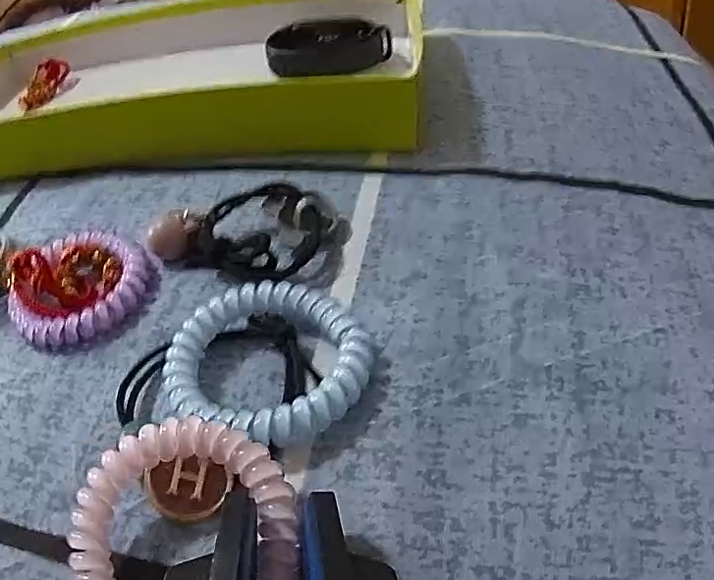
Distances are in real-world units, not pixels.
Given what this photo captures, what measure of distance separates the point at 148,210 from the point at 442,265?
0.11m

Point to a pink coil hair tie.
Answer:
(120,487)

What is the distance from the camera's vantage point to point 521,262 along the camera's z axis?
187 mm

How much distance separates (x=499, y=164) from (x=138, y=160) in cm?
15.0

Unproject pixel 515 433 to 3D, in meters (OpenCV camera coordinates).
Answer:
(0.039, 0.034, 0.142)

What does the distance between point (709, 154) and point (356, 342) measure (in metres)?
0.20

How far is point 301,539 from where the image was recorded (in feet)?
0.35

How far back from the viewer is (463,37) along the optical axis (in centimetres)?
33.7

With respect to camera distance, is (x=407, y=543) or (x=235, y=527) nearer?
(x=235, y=527)

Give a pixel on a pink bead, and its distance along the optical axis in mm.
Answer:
(171, 236), 192 mm

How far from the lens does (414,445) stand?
0.14m

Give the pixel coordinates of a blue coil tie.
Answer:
(277, 359)

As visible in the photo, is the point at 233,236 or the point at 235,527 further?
the point at 233,236

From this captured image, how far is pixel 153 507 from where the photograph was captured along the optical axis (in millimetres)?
124

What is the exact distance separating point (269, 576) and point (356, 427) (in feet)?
0.15

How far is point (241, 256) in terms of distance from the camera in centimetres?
18.8

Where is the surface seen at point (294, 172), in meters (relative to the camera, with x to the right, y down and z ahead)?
(-0.024, -0.046, 0.232)

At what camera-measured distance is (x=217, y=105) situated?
227 millimetres

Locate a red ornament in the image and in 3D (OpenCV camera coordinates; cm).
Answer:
(80, 290), at (-9.0, -0.1, 18.3)

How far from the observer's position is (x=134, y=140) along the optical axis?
0.24 m
